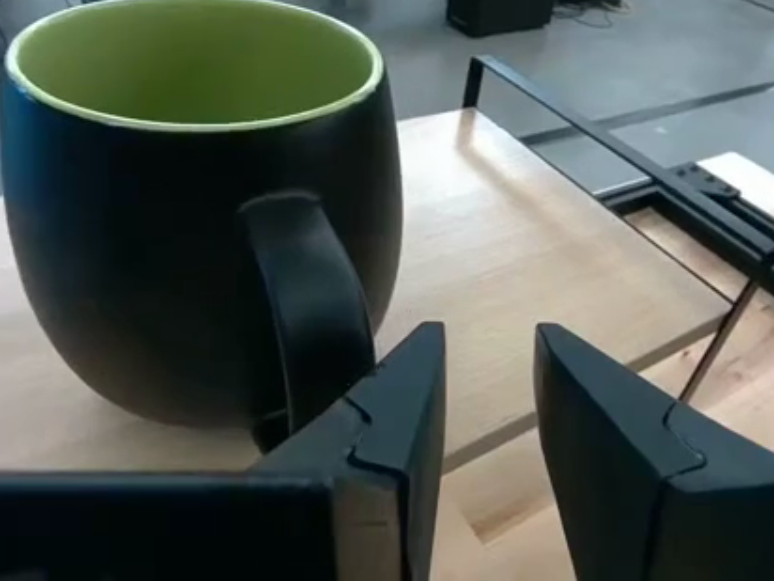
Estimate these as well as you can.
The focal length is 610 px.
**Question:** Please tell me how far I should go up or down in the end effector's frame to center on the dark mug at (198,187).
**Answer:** up 0.024 metres

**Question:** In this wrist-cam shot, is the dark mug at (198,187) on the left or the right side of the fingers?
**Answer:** left

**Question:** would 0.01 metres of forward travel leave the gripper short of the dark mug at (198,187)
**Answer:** yes

